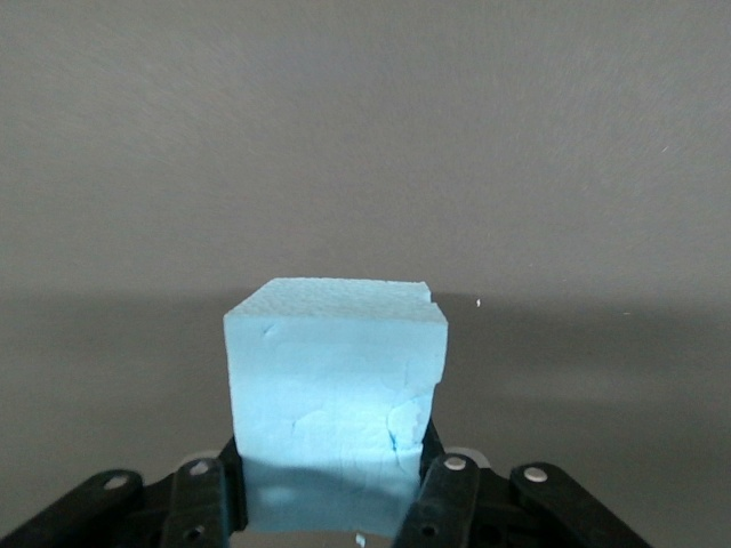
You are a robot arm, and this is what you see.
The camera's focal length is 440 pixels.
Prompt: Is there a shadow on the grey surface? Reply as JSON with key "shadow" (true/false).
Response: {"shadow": true}

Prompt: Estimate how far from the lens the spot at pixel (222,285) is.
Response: 227 mm.

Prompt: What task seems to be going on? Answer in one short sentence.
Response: A gripper is holding a light blue foam block.

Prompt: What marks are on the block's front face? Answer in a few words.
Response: Cracks and dents

